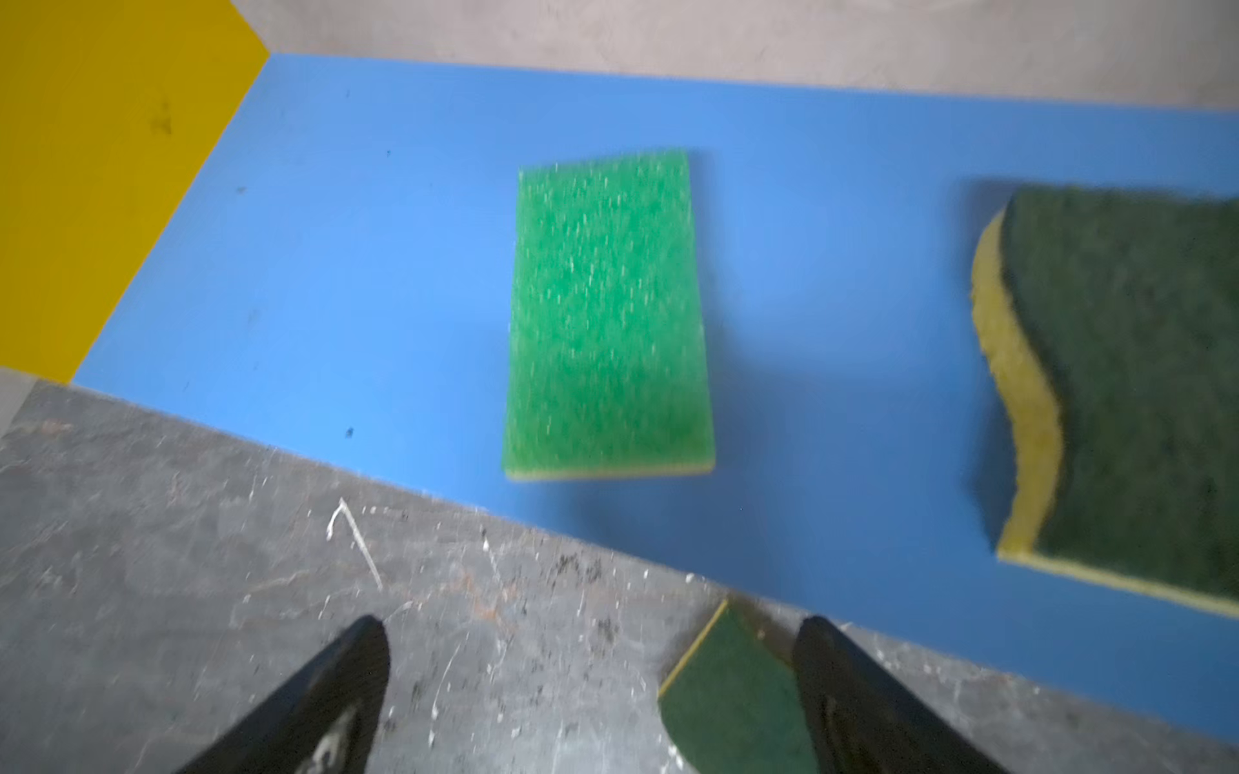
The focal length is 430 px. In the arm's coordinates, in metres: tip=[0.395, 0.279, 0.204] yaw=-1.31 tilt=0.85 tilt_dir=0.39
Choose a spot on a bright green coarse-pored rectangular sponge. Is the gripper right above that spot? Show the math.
Bright green coarse-pored rectangular sponge: pixel (608, 388)
Going straight down, the gripper lands at: (629, 592)
Error right in the image ≈ 0.003 m
Error up in the image ≈ 0.065 m
Image right, in the arm's axes = (cos(yaw), sin(yaw)) = (cos(-1.31), sin(-1.31)) = (0.258, -0.966)
Image up, in the arm's axes = (-sin(yaw), cos(yaw)) = (0.966, 0.258)
Move = error right * image right + error up * image up = 0.003 * (0.258, -0.966) + 0.065 * (0.966, 0.258) = (0.064, 0.014) m
New position = tip + move = (0.395, 0.279) + (0.064, 0.014) = (0.459, 0.293) m
Length of the move = sqrt(0.064^2 + 0.014^2) = 0.066 m
Lined up (within 0.02 m)? 0.066 >= 0.02, so no
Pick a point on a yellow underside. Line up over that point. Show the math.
Yellow underside: pixel (1026, 391)
Going straight down, the gripper lands at: (629, 592)
Error right in the image ≈ 0.133 m
Error up in the image ≈ 0.061 m
Image right, in the arm's axes = (cos(yaw), sin(yaw)) = (cos(-1.31), sin(-1.31)) = (0.258, -0.966)
Image up, in the arm's axes = (-sin(yaw), cos(yaw)) = (0.966, 0.258)
Move = error right * image right + error up * image up = 0.133 * (0.258, -0.966) + 0.061 * (0.966, 0.258) = (0.093, -0.113) m
New position = tip + move = (0.395, 0.279) + (0.093, -0.113) = (0.488, 0.166) m
Length of the move = sqrt(0.093^2 + (-0.113)^2) = 0.146 m
Lined up before the move (within 0.02 m)? 0.146 >= 0.02, so no
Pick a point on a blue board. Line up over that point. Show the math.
Blue board: pixel (312, 313)
Going straight down, the gripper lands at: (629, 592)
Error right in the image ≈ -0.130 m
Error up in the image ≈ 0.112 m
Image right, in the arm's axes = (cos(yaw), sin(yaw)) = (cos(-1.31), sin(-1.31)) = (0.258, -0.966)
Image up, in the arm's axes = (-sin(yaw), cos(yaw)) = (0.966, 0.258)
Move = error right * image right + error up * image up = -0.130 * (0.258, -0.966) + 0.112 * (0.966, 0.258) = (0.075, 0.154) m
New position = tip + move = (0.395, 0.279) + (0.075, 0.154) = (0.470, 0.433) m
Length of the move = sqrt(0.075^2 + 0.154^2) = 0.171 m
Lined up before the move (within 0.02 m)? 0.171 >= 0.02, so no
